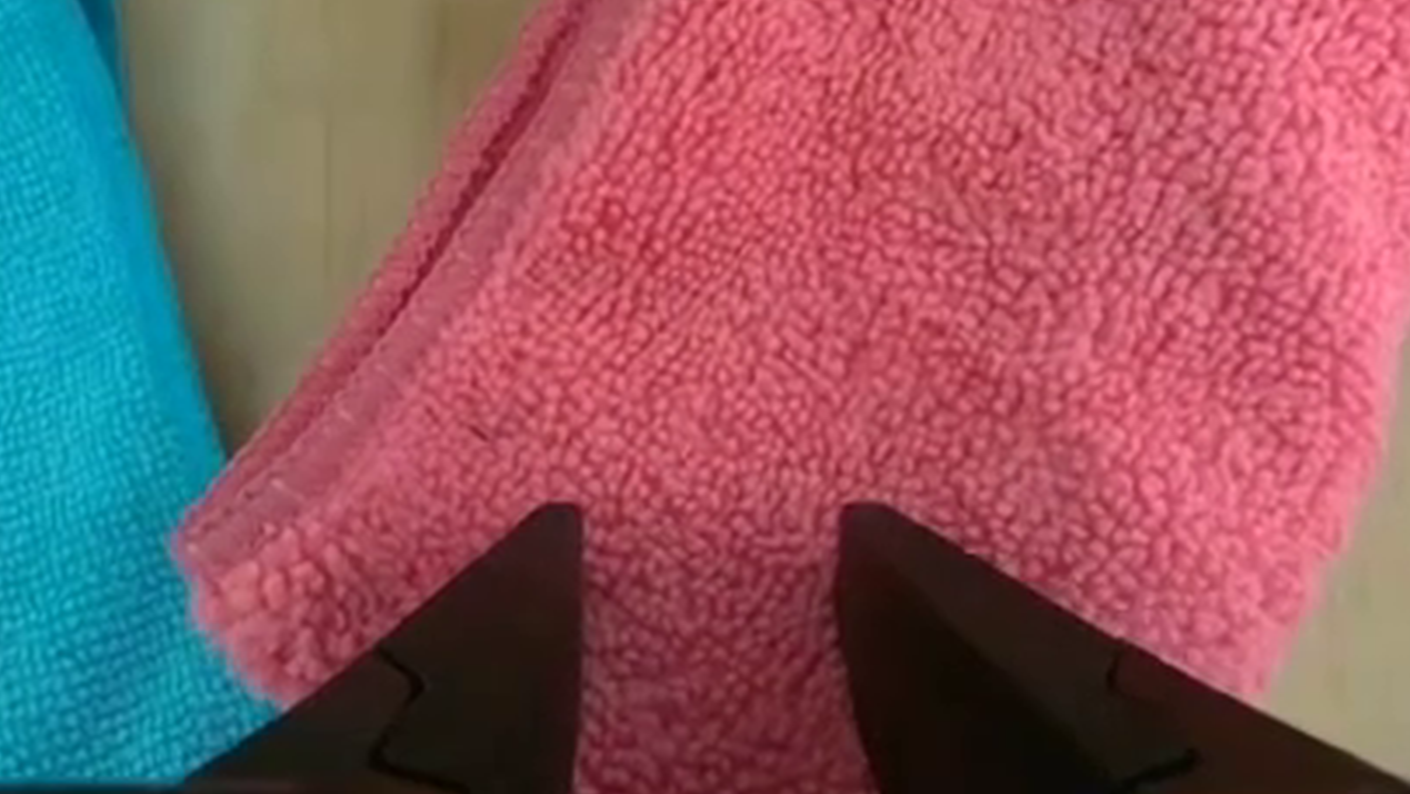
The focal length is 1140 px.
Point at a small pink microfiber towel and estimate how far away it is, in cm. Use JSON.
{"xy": [952, 186], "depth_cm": 11.9}
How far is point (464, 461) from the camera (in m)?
0.114
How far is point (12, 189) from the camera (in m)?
0.144
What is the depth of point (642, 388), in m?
0.115
